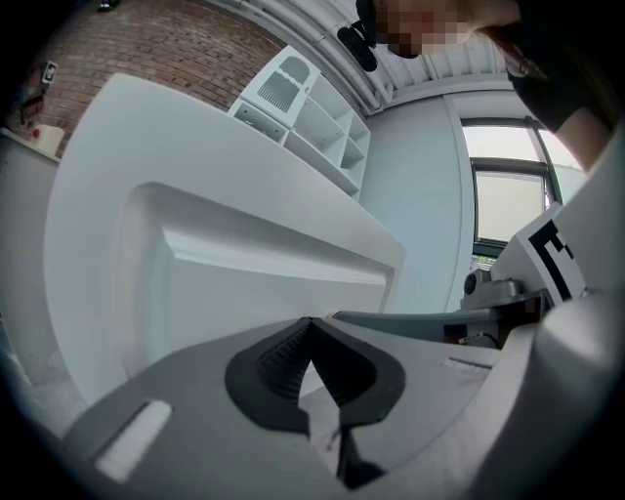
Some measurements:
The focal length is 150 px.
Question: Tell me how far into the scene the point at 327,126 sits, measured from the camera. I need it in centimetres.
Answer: approx. 89.1 cm

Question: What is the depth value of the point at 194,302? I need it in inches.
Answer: approx. 2.8 in

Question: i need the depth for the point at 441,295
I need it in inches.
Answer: approx. 31.9 in

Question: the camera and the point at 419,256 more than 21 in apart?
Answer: yep

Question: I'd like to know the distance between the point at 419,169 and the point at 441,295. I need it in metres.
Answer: approx. 1.084 m

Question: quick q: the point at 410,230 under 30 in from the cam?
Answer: nope

